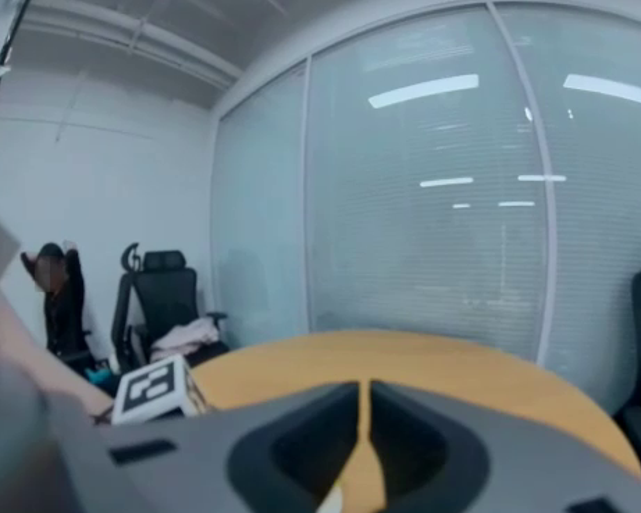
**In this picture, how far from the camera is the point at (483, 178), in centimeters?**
About 62.3 centimeters.

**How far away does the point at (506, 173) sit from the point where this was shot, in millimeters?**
About 566 millimeters.

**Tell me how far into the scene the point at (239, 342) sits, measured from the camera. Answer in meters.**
About 1.612 meters.

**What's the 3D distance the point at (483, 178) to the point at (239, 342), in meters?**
About 1.894 meters.

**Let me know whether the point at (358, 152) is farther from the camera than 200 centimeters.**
No.

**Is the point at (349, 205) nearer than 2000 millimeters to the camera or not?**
Yes.

